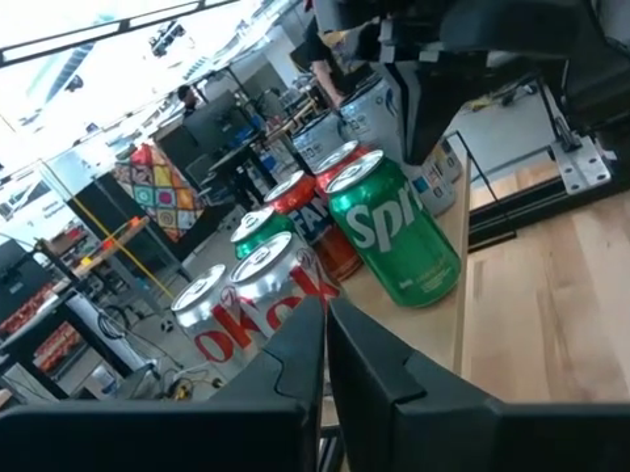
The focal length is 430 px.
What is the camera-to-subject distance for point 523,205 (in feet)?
2.097

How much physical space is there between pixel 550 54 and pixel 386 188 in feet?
0.412

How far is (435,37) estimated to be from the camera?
0.917ft

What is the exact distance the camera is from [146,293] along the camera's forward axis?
13.329 feet

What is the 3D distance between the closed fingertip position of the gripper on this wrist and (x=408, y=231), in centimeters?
22.5

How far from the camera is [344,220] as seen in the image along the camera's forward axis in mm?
326

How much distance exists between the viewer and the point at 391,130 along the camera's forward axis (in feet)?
1.429

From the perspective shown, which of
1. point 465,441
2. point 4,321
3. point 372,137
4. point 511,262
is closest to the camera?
point 465,441

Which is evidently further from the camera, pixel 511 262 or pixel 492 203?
pixel 492 203

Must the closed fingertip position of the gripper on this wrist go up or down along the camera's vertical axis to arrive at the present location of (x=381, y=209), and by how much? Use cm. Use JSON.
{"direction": "up", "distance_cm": 4.0}

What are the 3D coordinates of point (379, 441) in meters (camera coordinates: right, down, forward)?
(0.010, 0.031, 0.065)

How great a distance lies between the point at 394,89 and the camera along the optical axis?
320mm

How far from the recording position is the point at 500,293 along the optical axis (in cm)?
53.9

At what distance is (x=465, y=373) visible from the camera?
0.469 m

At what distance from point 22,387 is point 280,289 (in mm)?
3282

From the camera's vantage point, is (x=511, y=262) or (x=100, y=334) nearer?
(x=511, y=262)

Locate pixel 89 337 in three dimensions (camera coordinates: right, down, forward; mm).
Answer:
(-1711, 772, 3096)

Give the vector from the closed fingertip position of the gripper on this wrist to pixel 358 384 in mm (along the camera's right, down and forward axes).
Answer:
(5, 6, -35)

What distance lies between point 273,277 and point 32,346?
10.384 feet

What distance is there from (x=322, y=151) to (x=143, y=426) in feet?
1.452

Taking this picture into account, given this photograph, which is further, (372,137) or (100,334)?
(100,334)

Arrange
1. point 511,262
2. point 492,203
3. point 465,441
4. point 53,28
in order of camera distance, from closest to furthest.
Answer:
point 465,441
point 511,262
point 492,203
point 53,28

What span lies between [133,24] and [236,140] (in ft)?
4.257

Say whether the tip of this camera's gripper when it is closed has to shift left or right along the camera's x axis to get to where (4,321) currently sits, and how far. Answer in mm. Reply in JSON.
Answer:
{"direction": "left", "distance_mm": 2010}

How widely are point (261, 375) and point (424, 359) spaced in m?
0.028

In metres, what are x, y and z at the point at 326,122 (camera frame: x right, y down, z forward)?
(0.011, -0.120, 0.454)

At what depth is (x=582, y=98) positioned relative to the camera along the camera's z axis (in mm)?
519
